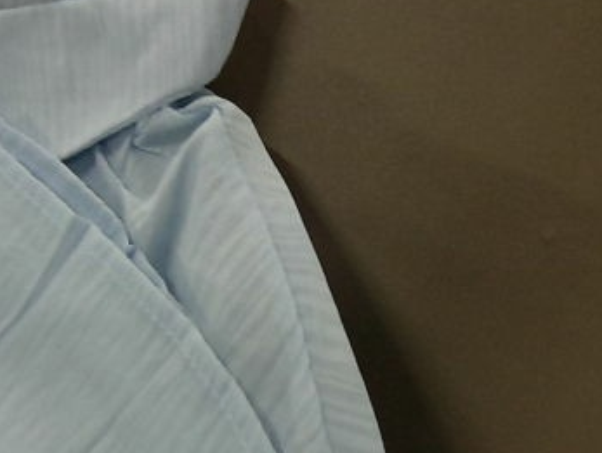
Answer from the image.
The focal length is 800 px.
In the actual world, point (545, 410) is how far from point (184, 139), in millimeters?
134 mm
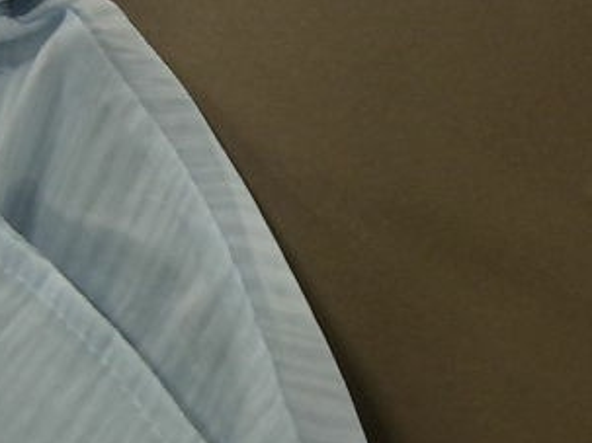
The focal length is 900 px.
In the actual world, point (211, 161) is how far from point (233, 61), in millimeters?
24 mm
